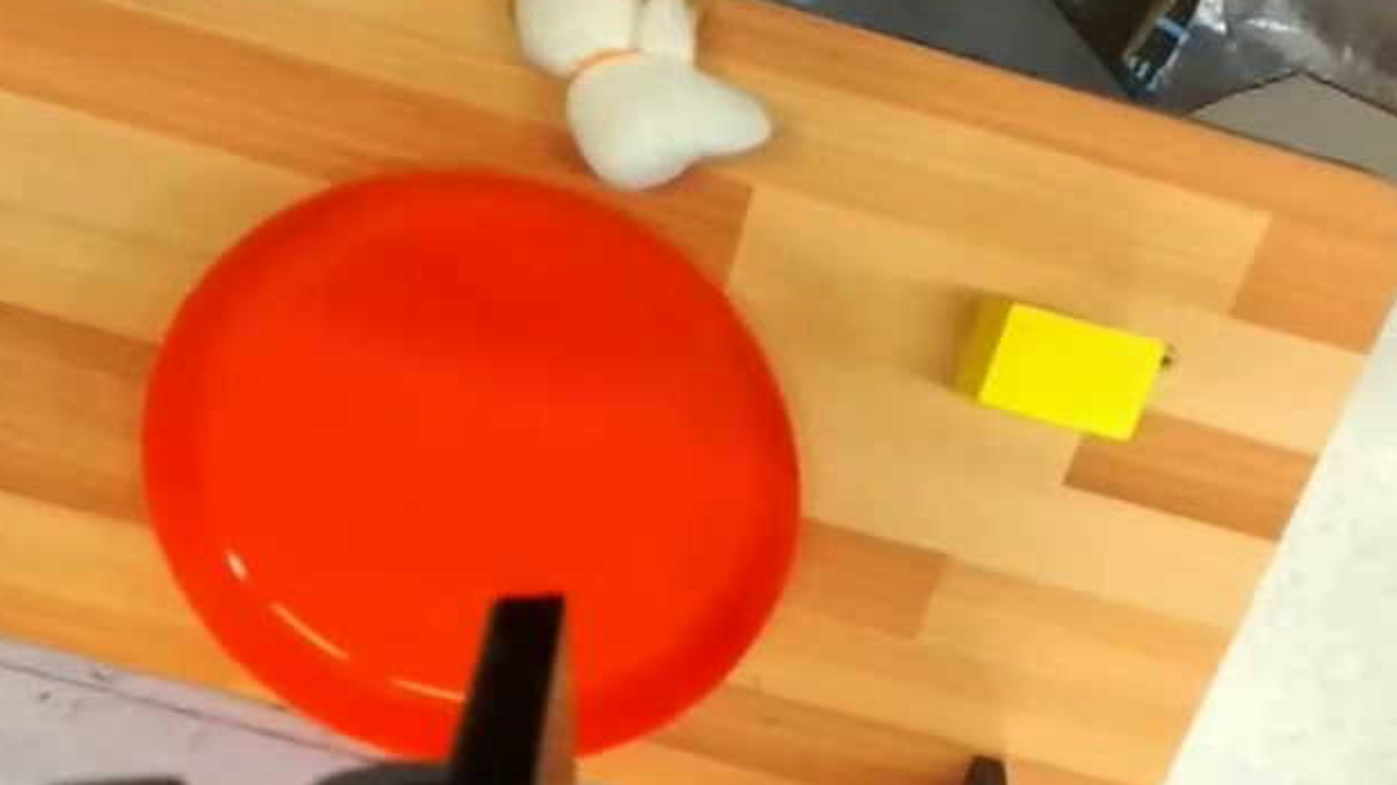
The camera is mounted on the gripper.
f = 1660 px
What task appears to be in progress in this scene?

A gripper appears to be positioned over a tabletop for picking up or placing objects, although it is not clear which object is its target.

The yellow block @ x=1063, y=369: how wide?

In reality, the yellow block @ x=1063, y=369 is 1.2 inches wide.

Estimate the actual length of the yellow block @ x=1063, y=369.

The object referred to as the yellow block @ x=1063, y=369 is roughly 2.0 inches long.

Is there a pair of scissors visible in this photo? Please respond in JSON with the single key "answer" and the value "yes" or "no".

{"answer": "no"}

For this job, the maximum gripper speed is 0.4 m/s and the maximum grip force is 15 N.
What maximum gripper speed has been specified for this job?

The maximum gripper speed specified for this job is 0.4 m/s.

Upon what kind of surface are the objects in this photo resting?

The objects are resting on a wooden tabletop.

